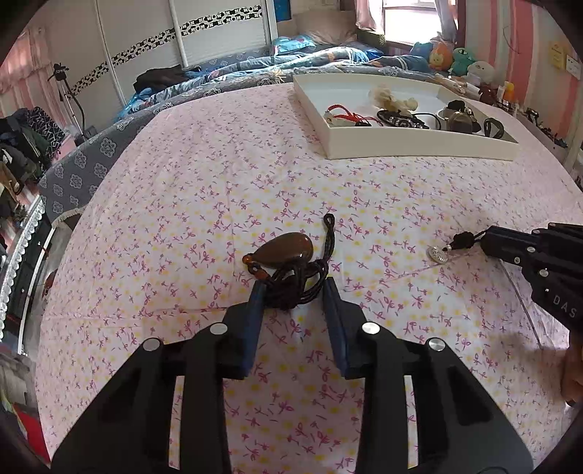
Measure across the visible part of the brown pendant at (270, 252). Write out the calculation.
Actual size ≈ 4.5 cm
Opposite edges: (243, 257), (312, 245)
Size in the image = √((312 - 243)² + (257 - 245)²) = 70 px
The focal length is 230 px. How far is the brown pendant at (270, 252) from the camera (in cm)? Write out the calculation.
Depth = focal length · actual size / size in the image = 230 · 4.5 / 70 = 14.8 cm
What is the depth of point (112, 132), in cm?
57.5
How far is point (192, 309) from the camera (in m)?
0.126
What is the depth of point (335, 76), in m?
0.335
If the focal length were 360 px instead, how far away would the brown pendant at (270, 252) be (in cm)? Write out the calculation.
Depth = focal length · actual size / size in the image = 360 · 4.5 / 70 = 23.1 cm
